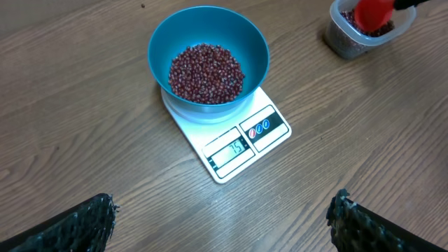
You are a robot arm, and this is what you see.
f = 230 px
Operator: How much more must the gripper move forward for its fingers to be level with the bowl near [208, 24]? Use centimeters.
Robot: 32.3 cm
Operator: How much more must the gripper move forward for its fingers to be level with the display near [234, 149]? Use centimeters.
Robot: 23.0 cm
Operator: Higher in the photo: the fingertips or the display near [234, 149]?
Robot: The display near [234, 149]
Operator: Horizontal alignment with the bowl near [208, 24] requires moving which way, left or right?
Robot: Left
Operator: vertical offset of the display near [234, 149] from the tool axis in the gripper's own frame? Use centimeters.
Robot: Down by 11.5 cm
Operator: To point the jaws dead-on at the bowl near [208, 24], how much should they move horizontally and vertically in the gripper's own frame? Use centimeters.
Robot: Left by 2.6 cm / up by 5.9 cm
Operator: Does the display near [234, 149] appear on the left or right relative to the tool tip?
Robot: Right
